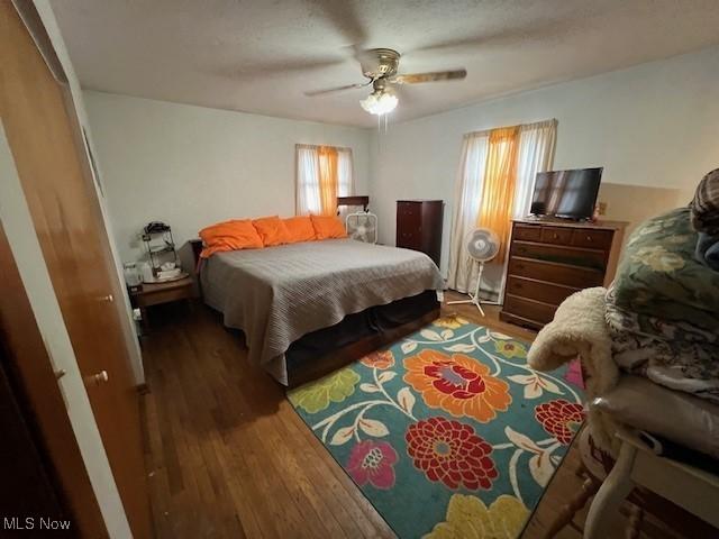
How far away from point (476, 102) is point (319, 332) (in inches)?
124

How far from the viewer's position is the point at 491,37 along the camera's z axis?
183 cm

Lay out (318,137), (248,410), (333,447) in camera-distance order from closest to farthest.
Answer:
(333,447) < (248,410) < (318,137)

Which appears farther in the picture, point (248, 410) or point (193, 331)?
point (193, 331)

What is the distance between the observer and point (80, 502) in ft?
1.40

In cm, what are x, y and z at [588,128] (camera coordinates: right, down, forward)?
(211, -130, 262)

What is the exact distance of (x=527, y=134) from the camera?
2988mm

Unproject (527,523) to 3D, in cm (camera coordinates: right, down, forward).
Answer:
(70, 105, 117)

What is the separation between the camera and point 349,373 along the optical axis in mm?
2143

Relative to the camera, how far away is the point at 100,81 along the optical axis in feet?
8.00

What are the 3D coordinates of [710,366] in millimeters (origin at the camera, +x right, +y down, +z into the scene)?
(700, 194, 565)

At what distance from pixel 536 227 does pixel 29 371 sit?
3087 mm

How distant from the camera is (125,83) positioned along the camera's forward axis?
2510 millimetres

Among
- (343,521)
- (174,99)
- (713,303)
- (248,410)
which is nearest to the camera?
(713,303)

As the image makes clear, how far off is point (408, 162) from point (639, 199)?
2657 mm

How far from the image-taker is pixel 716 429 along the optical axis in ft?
1.65

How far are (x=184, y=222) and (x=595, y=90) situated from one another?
172 inches

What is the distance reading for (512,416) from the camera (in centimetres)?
172

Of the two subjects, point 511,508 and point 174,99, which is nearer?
point 511,508

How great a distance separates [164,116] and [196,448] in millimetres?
3253

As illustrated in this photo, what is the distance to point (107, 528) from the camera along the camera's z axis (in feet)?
1.77

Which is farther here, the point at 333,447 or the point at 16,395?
the point at 333,447

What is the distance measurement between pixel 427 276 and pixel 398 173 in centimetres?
227
